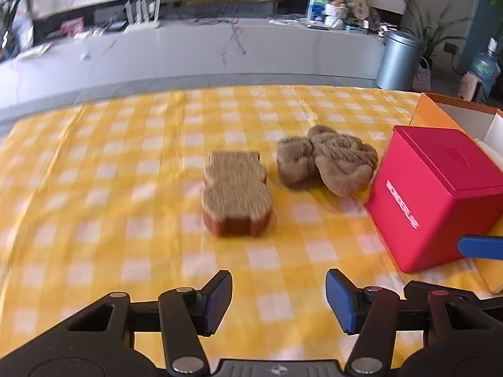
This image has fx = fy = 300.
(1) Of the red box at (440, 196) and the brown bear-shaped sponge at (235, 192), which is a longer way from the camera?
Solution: brown bear-shaped sponge
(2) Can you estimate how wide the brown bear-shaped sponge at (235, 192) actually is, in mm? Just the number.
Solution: 73
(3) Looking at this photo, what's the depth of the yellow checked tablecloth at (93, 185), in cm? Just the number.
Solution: 34.3
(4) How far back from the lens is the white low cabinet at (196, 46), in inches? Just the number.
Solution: 57.2
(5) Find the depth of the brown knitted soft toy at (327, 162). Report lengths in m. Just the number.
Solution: 0.355
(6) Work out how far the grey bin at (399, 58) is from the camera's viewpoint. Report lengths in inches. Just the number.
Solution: 62.8
